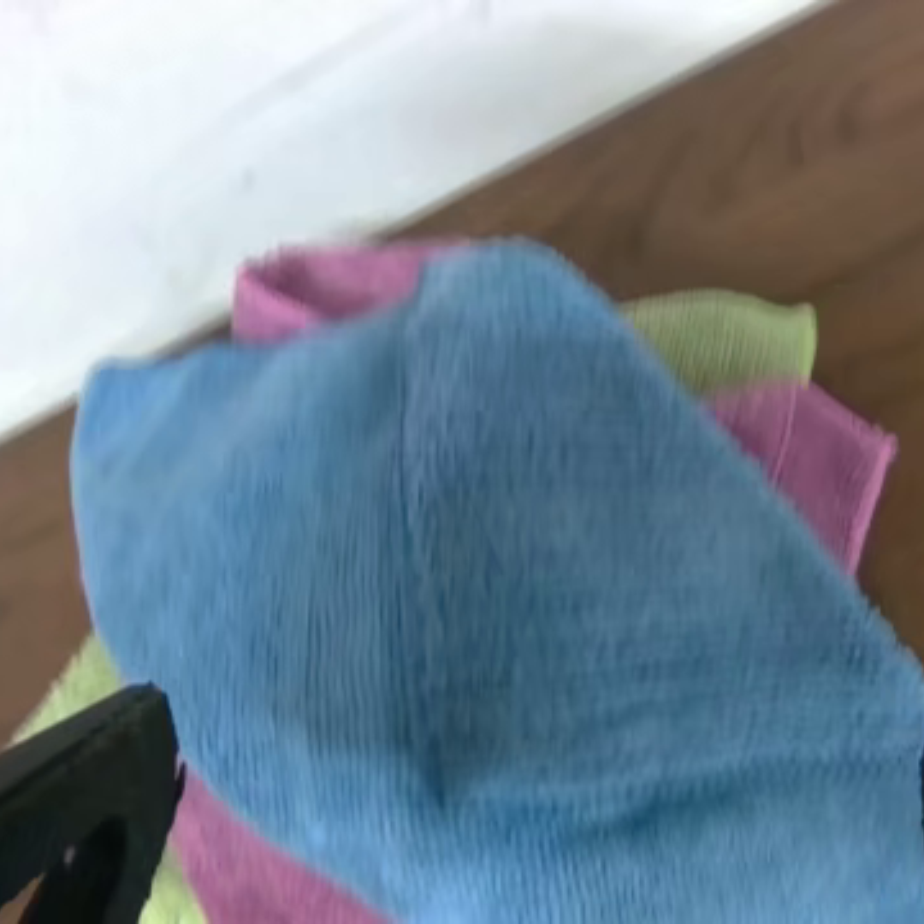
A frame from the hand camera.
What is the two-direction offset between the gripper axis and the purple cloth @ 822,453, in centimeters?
Move 7.3 centimeters right and 2.0 centimeters down.

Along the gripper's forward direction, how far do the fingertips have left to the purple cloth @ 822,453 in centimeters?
Still 13.2 centimeters.

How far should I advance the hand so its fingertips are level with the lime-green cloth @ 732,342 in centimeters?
15.3 centimeters.

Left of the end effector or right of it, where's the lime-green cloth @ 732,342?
I'd say right.

